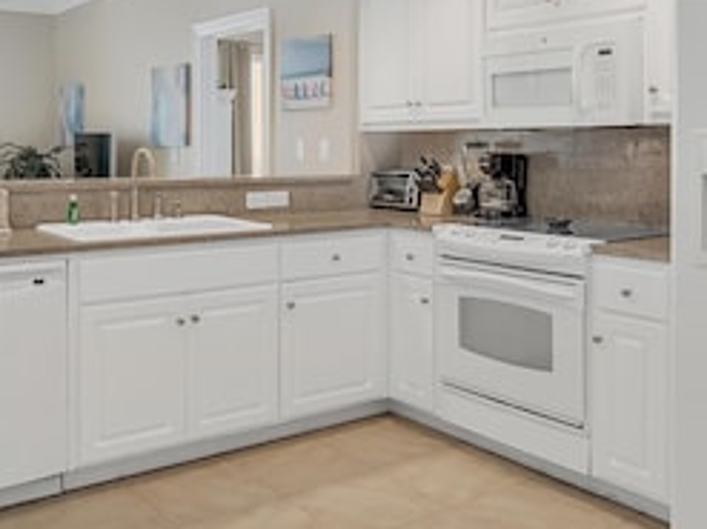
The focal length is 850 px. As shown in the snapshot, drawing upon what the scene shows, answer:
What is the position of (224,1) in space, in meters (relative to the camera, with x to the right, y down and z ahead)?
(-0.87, -1.78, 5.48)

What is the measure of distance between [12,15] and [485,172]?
6064 millimetres

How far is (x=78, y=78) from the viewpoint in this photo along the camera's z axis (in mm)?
7808

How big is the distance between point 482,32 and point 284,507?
2172mm

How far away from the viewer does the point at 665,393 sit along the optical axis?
113 inches

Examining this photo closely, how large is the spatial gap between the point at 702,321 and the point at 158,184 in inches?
92.5

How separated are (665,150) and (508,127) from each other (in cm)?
65

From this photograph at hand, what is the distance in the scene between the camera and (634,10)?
316 cm

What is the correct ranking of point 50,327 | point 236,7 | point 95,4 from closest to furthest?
1. point 50,327
2. point 236,7
3. point 95,4

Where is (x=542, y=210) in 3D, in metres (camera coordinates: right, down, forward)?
(0.88, -0.27, 4.00)

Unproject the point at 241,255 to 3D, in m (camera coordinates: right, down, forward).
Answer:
(-0.46, -0.05, 3.48)

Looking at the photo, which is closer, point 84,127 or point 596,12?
point 596,12

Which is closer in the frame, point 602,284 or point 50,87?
point 602,284

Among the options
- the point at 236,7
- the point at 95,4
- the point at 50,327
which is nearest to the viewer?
the point at 50,327

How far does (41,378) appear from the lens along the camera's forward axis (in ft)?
9.81

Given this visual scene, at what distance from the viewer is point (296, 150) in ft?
16.3

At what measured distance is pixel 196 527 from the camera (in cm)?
294

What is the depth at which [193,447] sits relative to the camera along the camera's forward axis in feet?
11.5

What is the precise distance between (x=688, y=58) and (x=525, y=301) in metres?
1.14

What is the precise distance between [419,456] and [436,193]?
4.29ft

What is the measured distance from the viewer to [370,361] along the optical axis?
3.96 metres

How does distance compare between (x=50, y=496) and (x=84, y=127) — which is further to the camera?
(x=84, y=127)

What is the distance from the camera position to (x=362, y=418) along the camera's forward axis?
4037 mm
